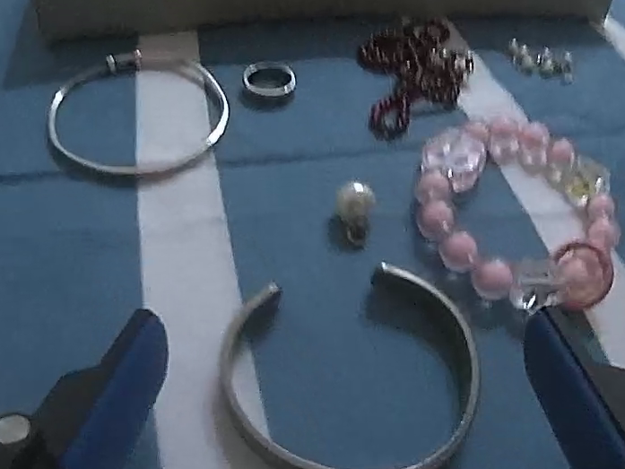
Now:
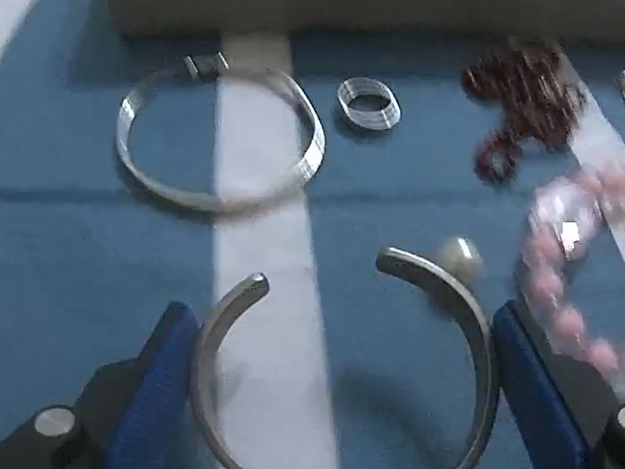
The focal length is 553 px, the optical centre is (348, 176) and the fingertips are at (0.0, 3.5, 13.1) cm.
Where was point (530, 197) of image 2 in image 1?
[421, 147]
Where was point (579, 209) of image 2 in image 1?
[468, 153]
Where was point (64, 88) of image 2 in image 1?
out of view
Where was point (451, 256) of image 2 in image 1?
[345, 195]
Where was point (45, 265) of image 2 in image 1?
out of view
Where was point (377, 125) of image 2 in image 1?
[277, 98]
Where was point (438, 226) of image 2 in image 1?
[336, 175]
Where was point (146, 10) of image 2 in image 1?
[70, 16]
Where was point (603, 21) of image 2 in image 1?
out of view
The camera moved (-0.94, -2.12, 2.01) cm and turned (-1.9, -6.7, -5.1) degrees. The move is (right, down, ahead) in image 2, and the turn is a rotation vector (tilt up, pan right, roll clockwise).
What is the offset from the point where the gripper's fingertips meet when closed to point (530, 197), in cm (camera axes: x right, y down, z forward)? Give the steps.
Same point in image 1: (421, 147)
Lens distortion: small
Without the rotation = (421, 147) rotated by (1.9, 6.7, 5.1) degrees = (491, 137)
Shift in y = 137 - 197 = -60 px
Pixels from centre = 137 - 176 = -39 px
Depth = (focal length * move down - pixels from centre * move ahead) / shift = (553 * (-2.12) - (-39) * 2.01) / (-60) = (-1172.36 - (-78.39)) / (-60) = -1093.97 / (-60) = 18.2 cm
Right of the camera: about 6.2 cm
Down from the camera: about 0.7 cm
From the fingertips = (right, down, depth) - fingertips = (6.2, 0.7, 18.2) - (0.0, 3.5, 13.1) = (6.2, -2.8, 5.1) cm
Between the fingers? no
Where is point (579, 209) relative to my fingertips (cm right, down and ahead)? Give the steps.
Same point in image 1: (468, 153)
Lens distortion: noticeable, but triangulation still works here
Without the rotation = (468, 153) rotated by (1.9, 6.7, 5.1) degrees = (540, 148)
Shift in y = 148 - 209 = -61 px
Pixels from centre = 148 - 176 = -28 px
Depth = (focal length * move down - pixels from centre * move ahead) / shift = (553 * (-2.12) - (-28) * 2.01) / (-61) = (-1172.36 - (-56.28)) / (-61) = -1116.08 / (-61) = 18.3 cm
Right of the camera: about 8.1 cm
Down from the camera: about 1.2 cm
From the fingertips = (right, down, depth) - fingertips = (8.1, 1.2, 18.3) - (0.0, 3.5, 13.1) = (8.1, -2.3, 5.2) cm
Between the fingers? no
